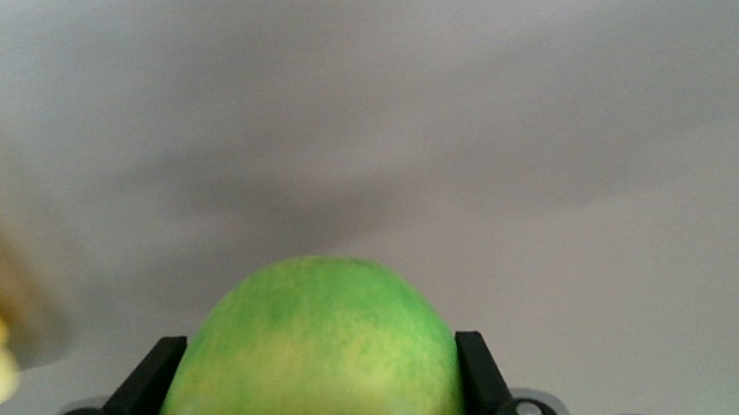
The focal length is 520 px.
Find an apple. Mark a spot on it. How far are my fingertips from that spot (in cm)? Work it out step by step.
Where the fingertips would meet: pixel (320, 348), depth ≈ 16.4 cm
Apple: pixel (320, 372), depth ≈ 11.2 cm
Forward = object depth - fingertip depth = 11.2 - 16.4 = -5.2 cm
Right of the fingertips ≈ 0.3 cm
Down from the fingertips ≈ -1.4 cm
Straight-line distance = √(forward² + right² + down²) = √((-5.2)² + 0.3² + (-1.4)²) = 5.4 cm
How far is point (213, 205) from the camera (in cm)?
27.9
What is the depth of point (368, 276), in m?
0.139
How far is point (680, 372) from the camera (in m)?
0.342
